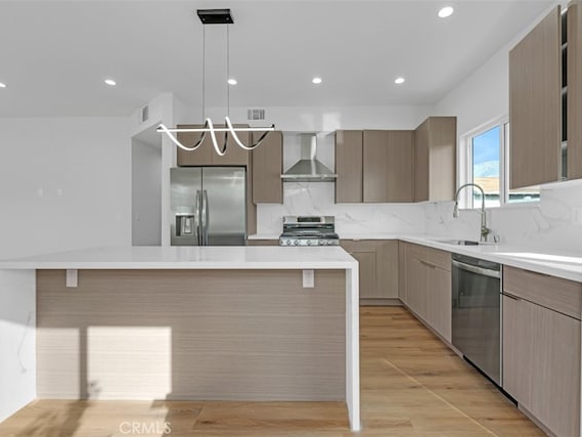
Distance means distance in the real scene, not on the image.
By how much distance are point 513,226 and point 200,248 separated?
8.58 feet

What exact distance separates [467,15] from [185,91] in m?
3.20

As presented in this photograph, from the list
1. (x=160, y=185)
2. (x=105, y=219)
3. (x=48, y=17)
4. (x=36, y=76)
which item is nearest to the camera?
(x=48, y=17)

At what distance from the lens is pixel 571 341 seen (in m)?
1.39

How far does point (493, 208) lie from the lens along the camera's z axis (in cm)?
296

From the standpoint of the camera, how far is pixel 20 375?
2.02 meters

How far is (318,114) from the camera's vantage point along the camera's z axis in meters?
4.69

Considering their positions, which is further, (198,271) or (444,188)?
(444,188)

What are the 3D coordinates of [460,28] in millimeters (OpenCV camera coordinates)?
(1399, -1565, 2637)

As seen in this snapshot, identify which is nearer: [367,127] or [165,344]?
[165,344]

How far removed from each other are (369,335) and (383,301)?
45.7 inches

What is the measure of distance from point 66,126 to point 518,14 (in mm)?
5983

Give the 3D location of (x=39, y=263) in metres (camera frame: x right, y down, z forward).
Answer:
(-1.39, 0.25, 1.87)

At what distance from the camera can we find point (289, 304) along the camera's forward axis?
2057 mm

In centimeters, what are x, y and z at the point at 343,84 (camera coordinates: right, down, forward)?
(62, -159, 386)

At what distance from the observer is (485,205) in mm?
3306

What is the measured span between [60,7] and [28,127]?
3689mm

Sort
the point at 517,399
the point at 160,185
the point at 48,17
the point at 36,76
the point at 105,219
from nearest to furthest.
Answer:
1. the point at 517,399
2. the point at 48,17
3. the point at 36,76
4. the point at 105,219
5. the point at 160,185

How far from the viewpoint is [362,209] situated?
4.80 meters

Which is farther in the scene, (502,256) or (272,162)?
(272,162)

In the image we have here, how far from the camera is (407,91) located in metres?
4.09

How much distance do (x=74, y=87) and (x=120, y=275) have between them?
316cm

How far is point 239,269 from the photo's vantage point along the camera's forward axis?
2057 mm
